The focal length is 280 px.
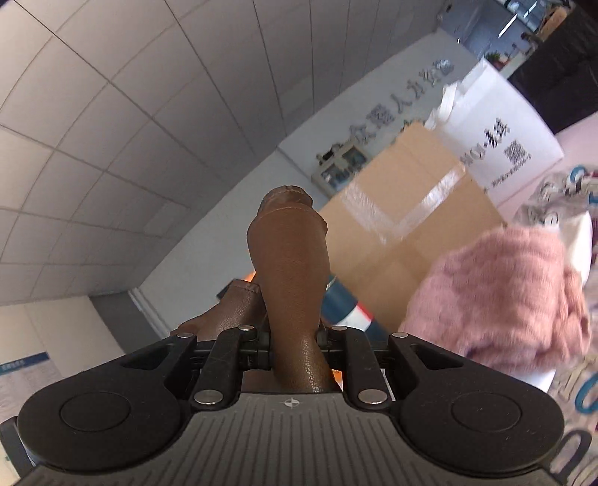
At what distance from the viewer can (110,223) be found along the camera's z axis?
2.412 meters

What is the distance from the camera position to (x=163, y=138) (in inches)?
82.33

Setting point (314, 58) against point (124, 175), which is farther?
point (314, 58)

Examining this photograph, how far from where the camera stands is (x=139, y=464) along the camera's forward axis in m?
0.034

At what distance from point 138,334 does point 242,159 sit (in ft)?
9.575

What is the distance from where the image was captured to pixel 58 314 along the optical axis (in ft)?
7.803

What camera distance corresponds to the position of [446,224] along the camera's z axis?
451 millimetres

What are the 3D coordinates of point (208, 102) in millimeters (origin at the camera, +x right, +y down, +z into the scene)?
(-712, -1275, 2130)

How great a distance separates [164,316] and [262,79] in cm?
363.8

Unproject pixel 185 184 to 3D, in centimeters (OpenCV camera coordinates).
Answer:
(-119.3, -73.1, 297.2)

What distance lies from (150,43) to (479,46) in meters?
5.180

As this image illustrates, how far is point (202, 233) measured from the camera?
3.987 meters

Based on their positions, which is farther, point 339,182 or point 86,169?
point 339,182

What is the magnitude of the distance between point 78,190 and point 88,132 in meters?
0.563

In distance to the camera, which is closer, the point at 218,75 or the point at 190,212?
the point at 218,75

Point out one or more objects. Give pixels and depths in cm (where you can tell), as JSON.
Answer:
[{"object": "fluffy pink garment", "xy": [501, 295]}, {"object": "taped cardboard box", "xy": [407, 228], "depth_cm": 47.0}, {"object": "white bag", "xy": [497, 123], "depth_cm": 39.8}]

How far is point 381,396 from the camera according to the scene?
0.057m

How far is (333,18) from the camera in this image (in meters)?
2.083
